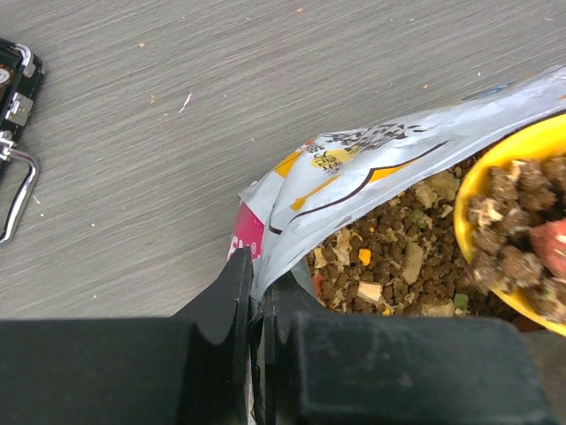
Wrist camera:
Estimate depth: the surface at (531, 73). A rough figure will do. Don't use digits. sixteen inches
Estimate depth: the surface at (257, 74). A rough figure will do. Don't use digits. sixteen inches
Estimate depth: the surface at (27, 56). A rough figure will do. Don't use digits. fourteen inches
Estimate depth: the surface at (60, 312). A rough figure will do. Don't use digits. fifteen inches
